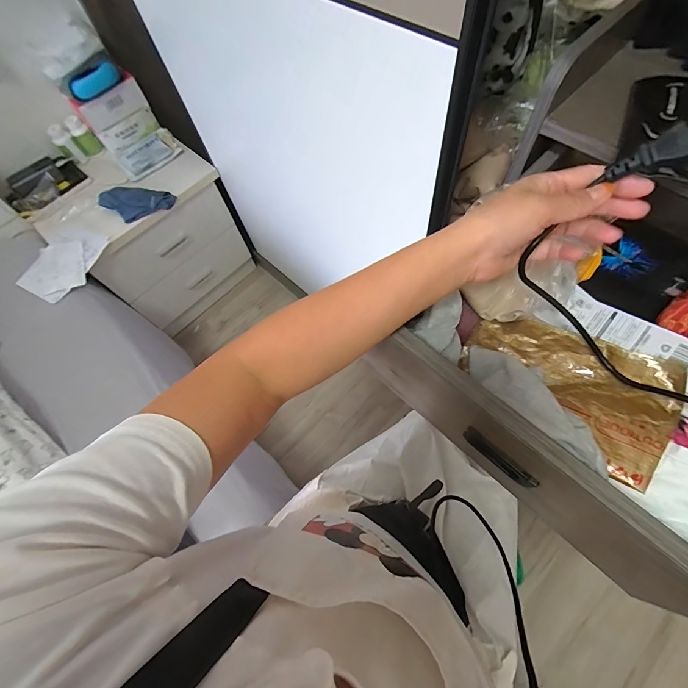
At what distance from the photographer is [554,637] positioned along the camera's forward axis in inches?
34.13

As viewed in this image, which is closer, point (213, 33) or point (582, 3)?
point (582, 3)

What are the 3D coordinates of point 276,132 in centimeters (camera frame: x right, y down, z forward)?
(-24.8, -78.1, 128.1)

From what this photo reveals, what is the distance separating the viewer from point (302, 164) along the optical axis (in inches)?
56.46

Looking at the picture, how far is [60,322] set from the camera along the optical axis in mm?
905

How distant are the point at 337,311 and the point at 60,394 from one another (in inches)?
44.90

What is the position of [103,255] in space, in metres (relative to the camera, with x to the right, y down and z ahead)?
(-0.638, -0.236, 0.925)

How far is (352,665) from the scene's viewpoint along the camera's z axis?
208 mm

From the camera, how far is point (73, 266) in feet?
2.93

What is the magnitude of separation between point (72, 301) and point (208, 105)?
0.68 meters

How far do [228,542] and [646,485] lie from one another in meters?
0.34

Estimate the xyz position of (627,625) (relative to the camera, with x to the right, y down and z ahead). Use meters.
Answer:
(0.741, 0.734, 0.882)

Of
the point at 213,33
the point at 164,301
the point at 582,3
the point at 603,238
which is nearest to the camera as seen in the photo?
the point at 603,238

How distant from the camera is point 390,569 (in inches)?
11.07

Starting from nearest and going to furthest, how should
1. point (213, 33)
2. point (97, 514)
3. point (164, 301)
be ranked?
point (97, 514) → point (213, 33) → point (164, 301)

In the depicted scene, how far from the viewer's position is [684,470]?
27.8 cm

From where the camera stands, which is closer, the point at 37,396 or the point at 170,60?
the point at 170,60

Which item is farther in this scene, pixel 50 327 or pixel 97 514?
pixel 50 327

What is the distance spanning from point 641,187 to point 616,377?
0.546 ft

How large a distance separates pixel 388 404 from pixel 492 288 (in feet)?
2.80

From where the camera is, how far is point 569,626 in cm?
87.9

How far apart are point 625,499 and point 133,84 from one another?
54.95 inches

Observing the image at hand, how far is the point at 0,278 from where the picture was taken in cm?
87.4
